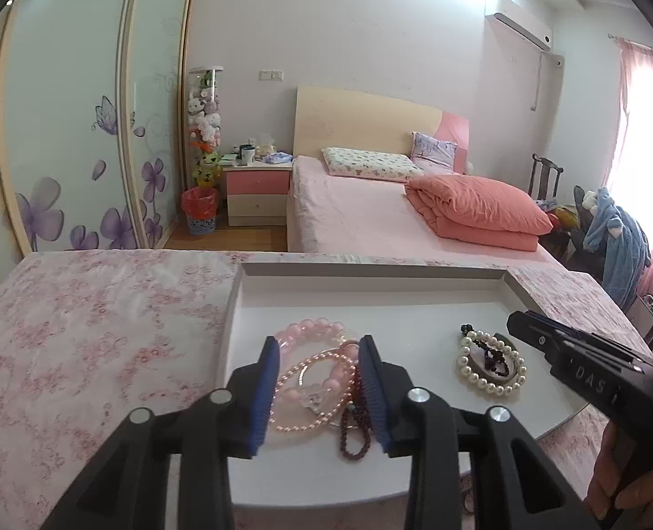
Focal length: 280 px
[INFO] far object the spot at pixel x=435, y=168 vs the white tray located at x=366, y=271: The spot at pixel x=435, y=168
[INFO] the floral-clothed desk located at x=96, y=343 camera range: 18 cm
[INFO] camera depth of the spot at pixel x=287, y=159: 185 cm
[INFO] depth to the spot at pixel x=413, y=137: 197 cm
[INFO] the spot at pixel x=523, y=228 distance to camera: 111 cm
